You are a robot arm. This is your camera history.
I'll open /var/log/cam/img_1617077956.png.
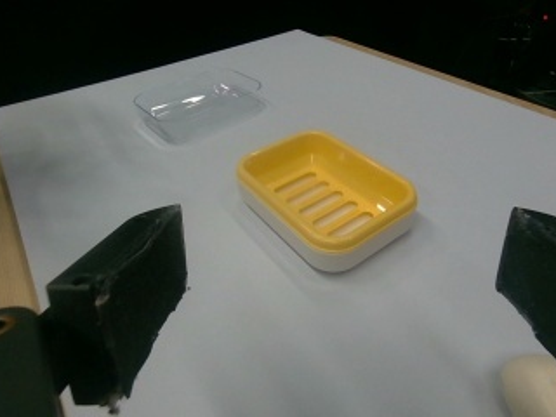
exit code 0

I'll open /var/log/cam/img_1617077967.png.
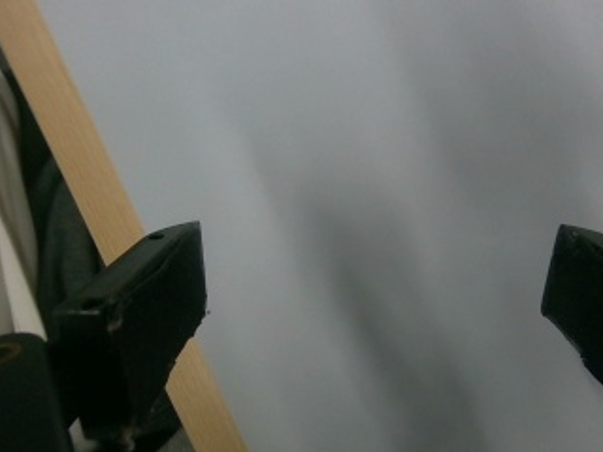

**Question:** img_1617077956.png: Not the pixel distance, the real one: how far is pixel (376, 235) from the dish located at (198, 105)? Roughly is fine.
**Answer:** 33cm

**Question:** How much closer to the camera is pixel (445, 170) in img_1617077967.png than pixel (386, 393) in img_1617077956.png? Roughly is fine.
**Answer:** 5cm

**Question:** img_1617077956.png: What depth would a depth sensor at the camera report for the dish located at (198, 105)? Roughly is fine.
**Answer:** 48cm

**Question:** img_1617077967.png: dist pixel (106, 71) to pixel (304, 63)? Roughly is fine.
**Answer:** 8cm

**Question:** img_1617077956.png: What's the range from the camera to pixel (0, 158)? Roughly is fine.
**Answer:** 42cm

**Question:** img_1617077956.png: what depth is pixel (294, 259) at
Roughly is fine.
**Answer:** 27cm

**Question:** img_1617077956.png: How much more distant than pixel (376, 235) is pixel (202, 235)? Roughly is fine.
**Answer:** 6cm

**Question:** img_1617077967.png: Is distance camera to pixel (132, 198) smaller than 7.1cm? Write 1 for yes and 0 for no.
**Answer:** 0

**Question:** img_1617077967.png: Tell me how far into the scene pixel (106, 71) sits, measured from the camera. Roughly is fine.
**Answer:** 16cm

